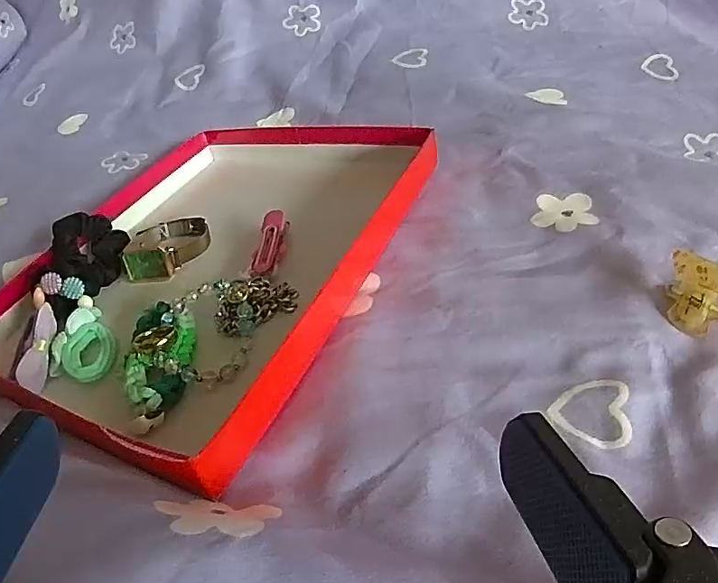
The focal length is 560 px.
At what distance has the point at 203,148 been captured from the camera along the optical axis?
0.459m

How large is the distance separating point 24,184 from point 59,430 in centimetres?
34.4

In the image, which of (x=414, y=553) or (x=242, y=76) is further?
(x=242, y=76)

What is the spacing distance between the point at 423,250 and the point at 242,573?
0.687 ft

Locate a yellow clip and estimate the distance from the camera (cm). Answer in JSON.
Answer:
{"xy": [703, 301], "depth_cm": 23.3}

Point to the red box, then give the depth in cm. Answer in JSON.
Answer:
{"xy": [319, 324], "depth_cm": 25.0}

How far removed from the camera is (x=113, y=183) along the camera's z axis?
435 mm

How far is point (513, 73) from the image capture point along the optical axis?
458mm

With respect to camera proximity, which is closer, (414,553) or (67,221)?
(414,553)

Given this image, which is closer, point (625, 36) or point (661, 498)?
point (661, 498)

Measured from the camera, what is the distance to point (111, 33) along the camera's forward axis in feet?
1.983

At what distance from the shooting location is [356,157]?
16.08 inches

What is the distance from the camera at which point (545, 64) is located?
465 mm

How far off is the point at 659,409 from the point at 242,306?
202 mm

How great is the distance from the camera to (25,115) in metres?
0.573

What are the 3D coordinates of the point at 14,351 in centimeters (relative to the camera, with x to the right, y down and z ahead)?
(-20.0, 3.8, 28.0)

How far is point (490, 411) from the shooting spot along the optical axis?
217mm

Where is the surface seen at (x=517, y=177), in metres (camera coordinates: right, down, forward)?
(0.107, -0.074, 0.357)

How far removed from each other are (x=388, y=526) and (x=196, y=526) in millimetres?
64
